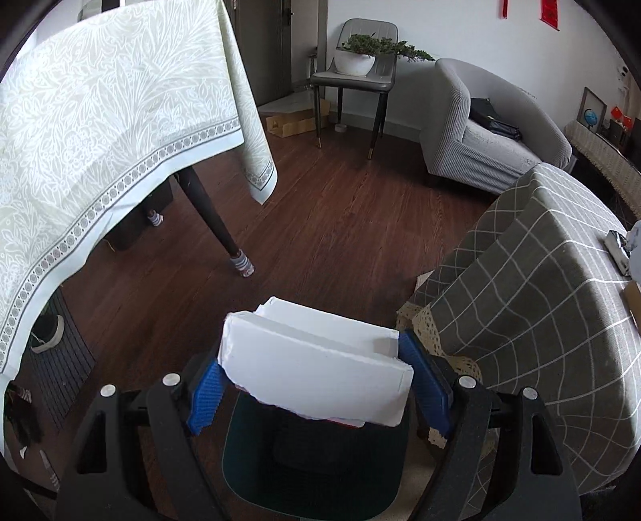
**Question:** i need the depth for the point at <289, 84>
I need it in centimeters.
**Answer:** 217.4 centimeters

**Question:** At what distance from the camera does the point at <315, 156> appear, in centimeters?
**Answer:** 123.5 centimeters

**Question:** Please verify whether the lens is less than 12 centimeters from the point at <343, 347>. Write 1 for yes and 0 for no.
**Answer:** 1

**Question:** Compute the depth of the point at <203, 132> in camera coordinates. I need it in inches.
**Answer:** 12.0 inches

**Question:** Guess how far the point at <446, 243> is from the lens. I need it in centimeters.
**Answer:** 84.6 centimeters

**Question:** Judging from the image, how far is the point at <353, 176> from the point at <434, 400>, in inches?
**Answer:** 45.1 inches

